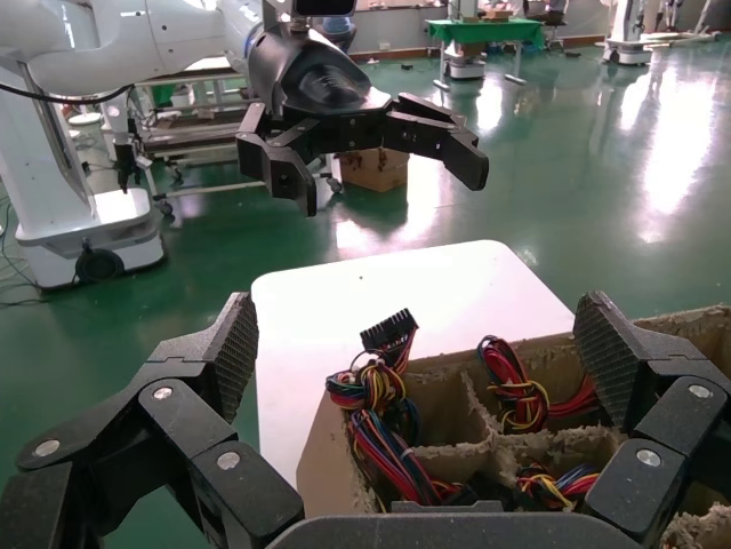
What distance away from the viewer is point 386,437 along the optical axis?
0.357m

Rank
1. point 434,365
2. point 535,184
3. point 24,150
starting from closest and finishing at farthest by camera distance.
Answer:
point 434,365, point 24,150, point 535,184

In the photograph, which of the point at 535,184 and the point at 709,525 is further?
the point at 535,184

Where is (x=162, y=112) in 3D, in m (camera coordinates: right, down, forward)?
(-1.246, -0.995, 3.102)

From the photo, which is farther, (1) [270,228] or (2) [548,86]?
(2) [548,86]

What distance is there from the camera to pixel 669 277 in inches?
87.43

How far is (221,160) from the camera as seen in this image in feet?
11.592

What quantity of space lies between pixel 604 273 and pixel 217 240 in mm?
1961

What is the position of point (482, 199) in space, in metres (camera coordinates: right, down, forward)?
(0.706, -0.450, 2.984)

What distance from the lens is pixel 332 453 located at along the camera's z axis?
0.374 metres

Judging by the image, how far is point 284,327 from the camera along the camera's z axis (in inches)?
35.82

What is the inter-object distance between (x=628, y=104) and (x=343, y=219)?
10.617 ft

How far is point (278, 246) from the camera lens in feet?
8.600

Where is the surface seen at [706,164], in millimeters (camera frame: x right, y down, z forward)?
(2292, -742, 3259)

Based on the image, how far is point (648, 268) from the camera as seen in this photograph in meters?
2.287

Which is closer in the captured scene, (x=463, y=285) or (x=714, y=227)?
(x=463, y=285)

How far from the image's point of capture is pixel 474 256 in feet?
3.562

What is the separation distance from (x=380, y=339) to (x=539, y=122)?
13.781 ft

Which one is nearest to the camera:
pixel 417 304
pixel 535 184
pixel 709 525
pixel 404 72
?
pixel 709 525

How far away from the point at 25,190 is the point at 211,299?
80.5 centimetres

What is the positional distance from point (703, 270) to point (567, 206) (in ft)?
2.659

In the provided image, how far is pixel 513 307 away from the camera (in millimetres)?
927

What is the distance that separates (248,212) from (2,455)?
1.754m
